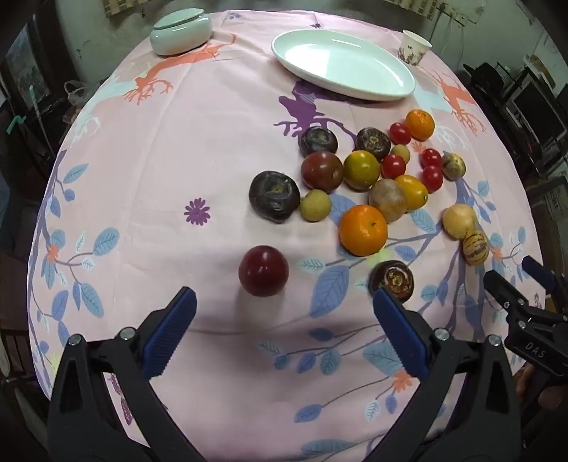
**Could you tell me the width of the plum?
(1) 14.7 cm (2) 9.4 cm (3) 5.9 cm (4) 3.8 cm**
4

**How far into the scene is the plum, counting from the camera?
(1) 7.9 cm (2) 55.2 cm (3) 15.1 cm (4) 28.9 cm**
3

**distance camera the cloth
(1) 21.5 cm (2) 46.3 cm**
1

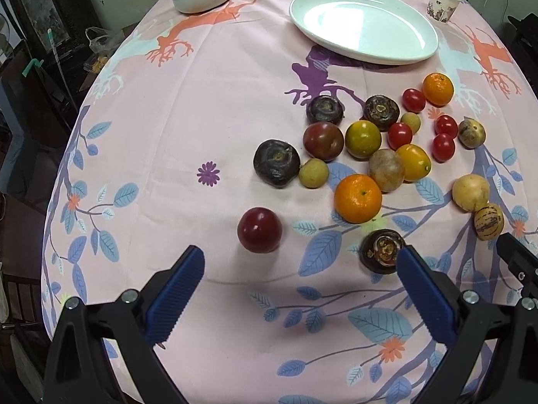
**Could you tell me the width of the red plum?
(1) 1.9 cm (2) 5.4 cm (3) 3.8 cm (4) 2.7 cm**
3

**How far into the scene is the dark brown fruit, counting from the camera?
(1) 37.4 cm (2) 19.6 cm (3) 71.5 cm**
2

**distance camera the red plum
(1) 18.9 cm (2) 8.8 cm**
1

